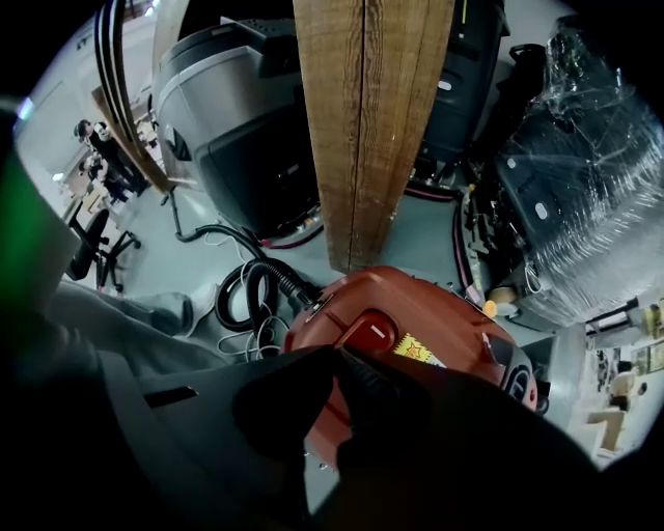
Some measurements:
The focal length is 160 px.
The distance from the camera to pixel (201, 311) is 52.2 centimetres.
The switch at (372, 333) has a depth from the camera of 12.3 centimetres.
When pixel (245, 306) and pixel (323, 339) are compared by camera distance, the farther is pixel (245, 306).
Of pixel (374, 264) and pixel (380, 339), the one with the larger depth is pixel (374, 264).
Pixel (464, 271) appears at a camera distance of 54.5 centimetres.
